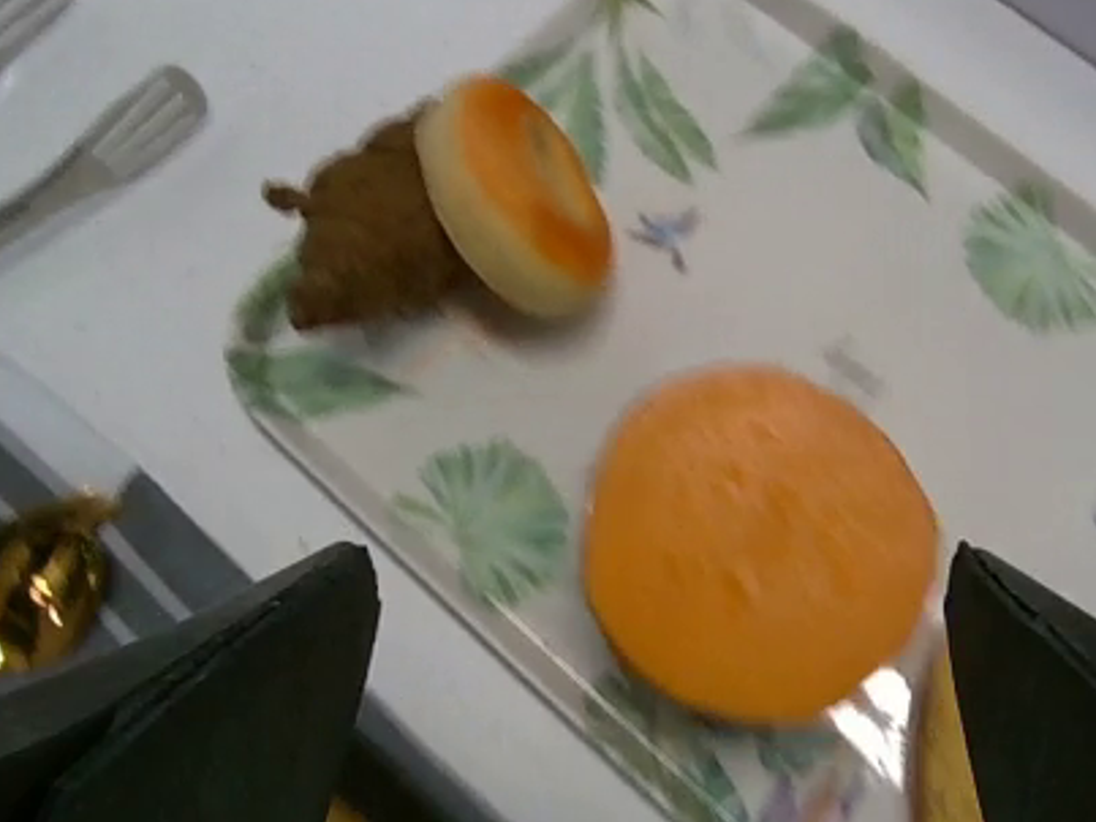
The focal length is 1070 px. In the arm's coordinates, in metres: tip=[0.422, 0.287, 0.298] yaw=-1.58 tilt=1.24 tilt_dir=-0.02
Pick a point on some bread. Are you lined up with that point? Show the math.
Bread: at (507, 181)
Where the gripper would land, going straight down: (679, 743)
Offset right in the image ≈ -0.064 m
Offset up in the image ≈ 0.189 m
Image right, in the arm's axes = (cos(yaw), sin(yaw)) = (cos(-1.58), sin(-1.58)) = (-0.009, -1.000)
Image up, in the arm's axes = (-sin(yaw), cos(yaw)) = (1.000, -0.009)
Move = offset right * image right + offset up * image up = -0.064 * (-0.009, -1.000) + 0.189 * (1.000, -0.009) = (0.190, 0.062) m
Goal = tip + move = (0.422, 0.287) + (0.190, 0.062) = (0.612, 0.349) m
Length of the move = sqrt(0.190^2 + 0.062^2) = 0.200 m
Lined up (within 0.02 m)? 0.200 >= 0.02, so no
